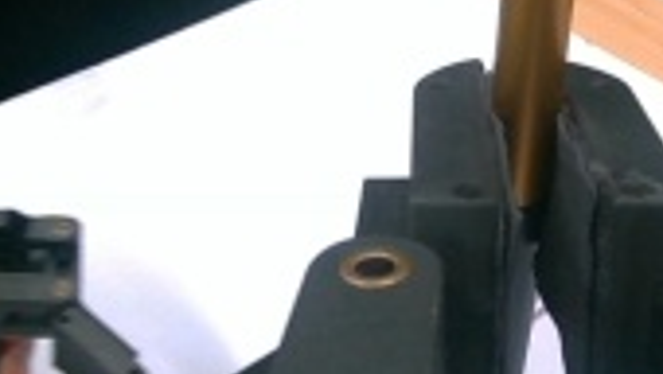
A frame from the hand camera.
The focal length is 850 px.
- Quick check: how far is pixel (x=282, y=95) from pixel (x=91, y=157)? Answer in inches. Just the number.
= 4.4
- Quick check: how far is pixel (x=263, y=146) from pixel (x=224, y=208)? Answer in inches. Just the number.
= 1.9
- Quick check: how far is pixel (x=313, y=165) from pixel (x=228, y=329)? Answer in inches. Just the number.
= 4.3
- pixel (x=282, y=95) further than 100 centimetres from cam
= No
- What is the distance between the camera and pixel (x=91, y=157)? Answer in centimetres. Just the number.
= 50.1
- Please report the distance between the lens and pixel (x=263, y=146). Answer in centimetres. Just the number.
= 48.6
